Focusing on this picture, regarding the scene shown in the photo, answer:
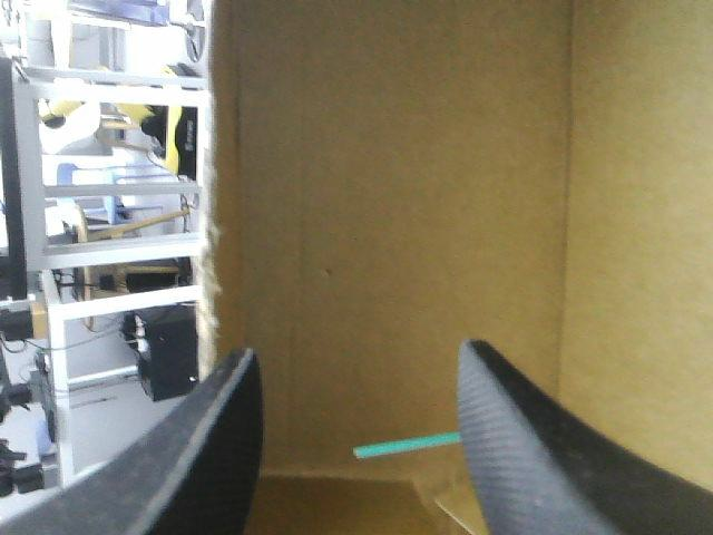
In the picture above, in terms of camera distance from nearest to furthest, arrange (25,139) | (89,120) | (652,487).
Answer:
(652,487)
(25,139)
(89,120)

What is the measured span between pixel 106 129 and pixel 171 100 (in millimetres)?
2158

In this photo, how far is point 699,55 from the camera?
24.4 centimetres

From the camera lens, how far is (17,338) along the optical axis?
1.782 m

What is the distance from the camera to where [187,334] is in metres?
2.408

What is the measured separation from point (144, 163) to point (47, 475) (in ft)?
8.102

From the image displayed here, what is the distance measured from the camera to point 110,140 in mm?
3879

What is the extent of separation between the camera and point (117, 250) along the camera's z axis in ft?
6.421

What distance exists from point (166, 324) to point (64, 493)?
2.430 metres

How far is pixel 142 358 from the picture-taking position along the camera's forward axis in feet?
7.817

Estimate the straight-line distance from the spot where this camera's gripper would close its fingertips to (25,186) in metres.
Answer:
1.983

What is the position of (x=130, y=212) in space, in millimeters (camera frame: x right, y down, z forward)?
(-1575, -198, 3945)

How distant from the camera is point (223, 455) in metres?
0.091

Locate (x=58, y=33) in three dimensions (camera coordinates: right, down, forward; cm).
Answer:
(-186.6, -131.3, 354.2)

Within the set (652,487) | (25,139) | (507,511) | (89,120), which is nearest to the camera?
(652,487)

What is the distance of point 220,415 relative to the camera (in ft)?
0.293

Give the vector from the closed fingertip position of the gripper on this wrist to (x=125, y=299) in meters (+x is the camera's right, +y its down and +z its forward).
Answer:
(-0.799, 0.177, 1.830)

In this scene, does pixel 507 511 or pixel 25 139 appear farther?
pixel 25 139

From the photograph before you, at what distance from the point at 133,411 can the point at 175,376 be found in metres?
0.342

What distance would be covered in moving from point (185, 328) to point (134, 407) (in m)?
0.490

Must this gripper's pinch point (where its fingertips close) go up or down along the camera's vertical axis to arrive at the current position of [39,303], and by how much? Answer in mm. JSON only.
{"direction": "down", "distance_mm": 180}

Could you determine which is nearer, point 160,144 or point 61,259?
point 61,259

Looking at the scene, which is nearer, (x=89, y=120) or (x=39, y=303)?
(x=39, y=303)

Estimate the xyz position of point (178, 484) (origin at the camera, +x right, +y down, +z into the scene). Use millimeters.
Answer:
(-22, 31, 71)

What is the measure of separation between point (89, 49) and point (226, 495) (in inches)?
188.26

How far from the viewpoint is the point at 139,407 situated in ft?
8.372

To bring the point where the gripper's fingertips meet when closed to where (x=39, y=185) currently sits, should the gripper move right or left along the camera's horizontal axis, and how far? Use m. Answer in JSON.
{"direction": "left", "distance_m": 1.022}
